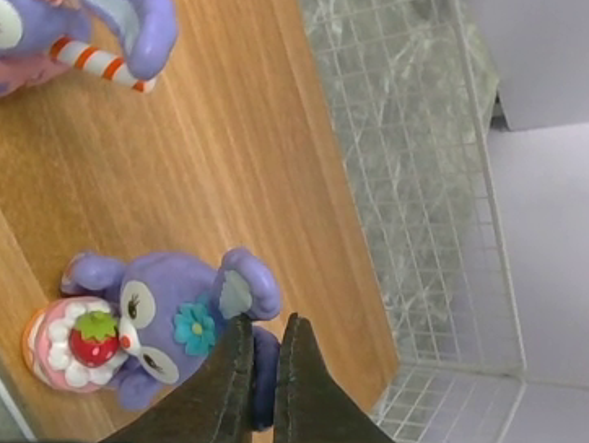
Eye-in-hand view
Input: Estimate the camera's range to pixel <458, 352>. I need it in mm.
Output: 460 mm
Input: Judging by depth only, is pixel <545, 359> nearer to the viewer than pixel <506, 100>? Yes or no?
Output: Yes
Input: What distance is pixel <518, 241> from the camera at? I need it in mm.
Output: 498 mm
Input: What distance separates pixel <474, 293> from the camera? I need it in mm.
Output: 480 mm
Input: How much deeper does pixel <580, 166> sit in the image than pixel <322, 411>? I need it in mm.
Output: 423 mm
